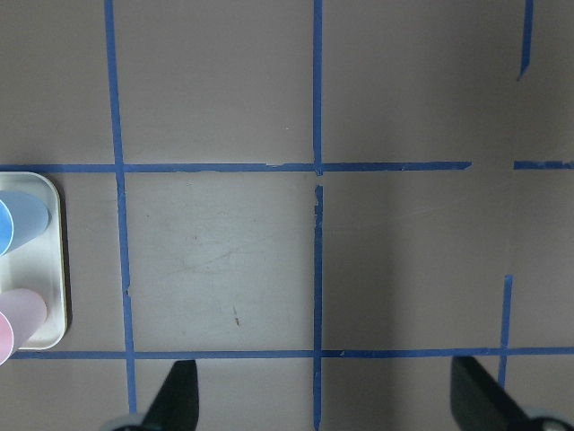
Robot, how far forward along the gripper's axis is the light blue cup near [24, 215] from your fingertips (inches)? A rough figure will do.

Approx. 11 in.

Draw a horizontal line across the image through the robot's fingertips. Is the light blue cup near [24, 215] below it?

No.

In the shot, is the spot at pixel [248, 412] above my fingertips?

No.

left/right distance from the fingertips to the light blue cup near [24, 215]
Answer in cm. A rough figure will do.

Left: 30 cm.

